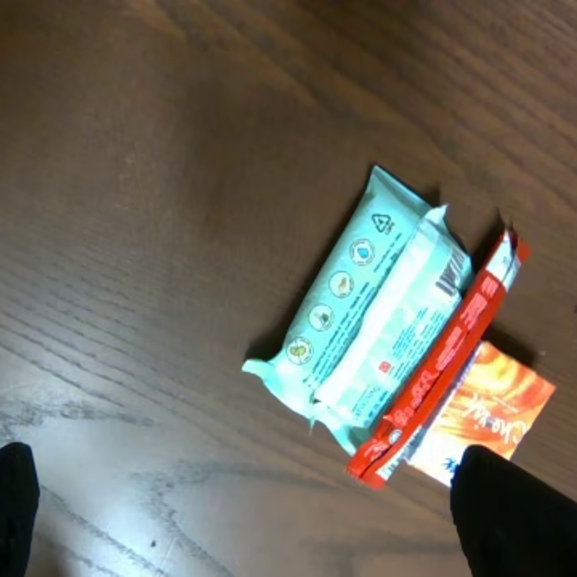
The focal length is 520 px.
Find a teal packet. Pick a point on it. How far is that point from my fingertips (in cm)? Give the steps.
Where the fingertips would meet: pixel (235, 473), depth ≈ 9.5 cm
Teal packet: pixel (382, 302), depth ≈ 25.3 cm
Forward = object depth - fingertip depth = 25.3 - 9.5 = 15.8 cm
Right of the fingertips ≈ 7.0 cm
Down from the fingertips ≈ -2.8 cm
Distance = √(forward² + right² + down²) = √(15.8² + 7.0² + (-2.8)²) = 17.5 cm
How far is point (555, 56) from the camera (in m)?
0.277
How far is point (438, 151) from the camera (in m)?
0.274
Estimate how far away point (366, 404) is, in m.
0.257
